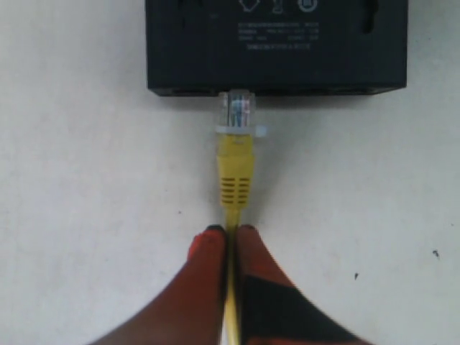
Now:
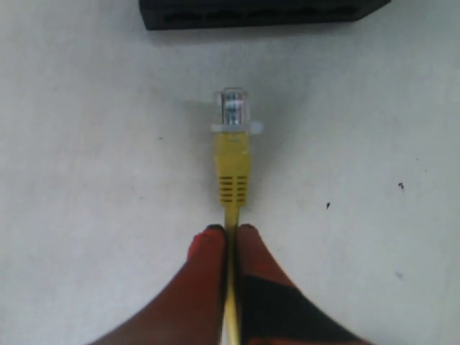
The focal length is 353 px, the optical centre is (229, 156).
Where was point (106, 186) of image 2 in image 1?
[136, 266]
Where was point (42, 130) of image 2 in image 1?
[75, 214]
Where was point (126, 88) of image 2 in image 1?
[153, 170]
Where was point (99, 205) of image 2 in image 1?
[130, 284]
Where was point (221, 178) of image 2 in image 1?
moved
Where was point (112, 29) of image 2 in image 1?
[140, 115]
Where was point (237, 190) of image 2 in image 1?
moved
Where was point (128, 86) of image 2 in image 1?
[155, 168]
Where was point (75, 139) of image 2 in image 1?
[106, 221]
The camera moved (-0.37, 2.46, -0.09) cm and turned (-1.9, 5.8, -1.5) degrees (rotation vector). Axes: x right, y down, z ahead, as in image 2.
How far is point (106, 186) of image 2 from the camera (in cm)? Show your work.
Match in image 1: (136, 266)
Lens distortion: small
Without the rotation = (136, 266) rotated by (1.9, -5.8, 1.5) degrees = (95, 254)
Shift in y = 254 - 186 = 68 px
Pixels from centre = 254 - 156 = 98 px
Depth = (focal length * move down - pixels from centre * move ahead) / shift = (353 * 2.46 - 98 * (-0.09)) / 68 = (868.38 - (-8.82)) / 68 = 877.2 / 68 = 12.9 cm
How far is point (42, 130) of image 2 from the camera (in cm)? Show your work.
Match in image 1: (75, 214)
Lens distortion: small
Without the rotation = (75, 214) rotated by (1.9, -5.8, 1.5) degrees = (30, 200)
Shift in y = 200 - 130 = 70 px
Pixels from centre = 200 - 156 = 44 px
Depth = (focal length * move down - pixels from centre * move ahead) / shift = (353 * 2.46 - 44 * (-0.09)) / 70 = (868.38 - (-3.96)) / 70 = 872.34 / 70 = 12.5 cm
